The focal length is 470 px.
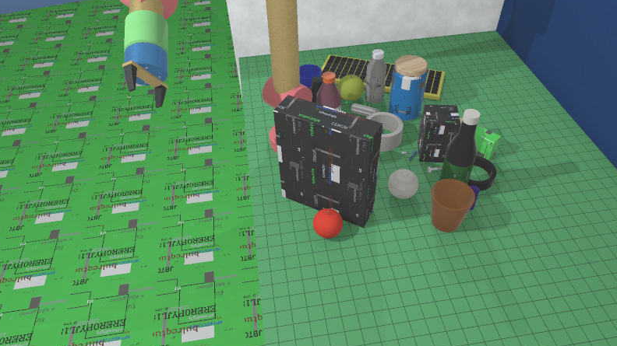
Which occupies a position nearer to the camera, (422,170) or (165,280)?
(422,170)

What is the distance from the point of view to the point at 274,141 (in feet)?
3.812

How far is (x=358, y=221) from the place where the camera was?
3.279 ft

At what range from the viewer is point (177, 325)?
1707 millimetres

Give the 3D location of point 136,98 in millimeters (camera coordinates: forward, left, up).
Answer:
(2689, 976, 425)

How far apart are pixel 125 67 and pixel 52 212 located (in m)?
1.592

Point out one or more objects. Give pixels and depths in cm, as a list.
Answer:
- cup (452, 199): 100.9 cm
- box (328, 158): 91.5 cm
- bottle (375, 78): 125.4 cm
- jar (407, 87): 117.4 cm

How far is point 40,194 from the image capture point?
2183mm

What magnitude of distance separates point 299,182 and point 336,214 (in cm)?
11.1

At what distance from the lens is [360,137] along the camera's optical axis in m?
0.840

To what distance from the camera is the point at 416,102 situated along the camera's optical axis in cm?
121.0

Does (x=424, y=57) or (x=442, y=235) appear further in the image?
(x=424, y=57)

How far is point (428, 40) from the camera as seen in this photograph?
1.542 meters

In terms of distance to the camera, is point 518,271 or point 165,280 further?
point 165,280

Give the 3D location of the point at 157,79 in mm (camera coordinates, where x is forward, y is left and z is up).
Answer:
(844, 269, 167)

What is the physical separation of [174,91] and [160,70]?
1.990 metres

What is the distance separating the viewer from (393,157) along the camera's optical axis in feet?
3.801

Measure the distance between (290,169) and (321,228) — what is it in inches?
5.58
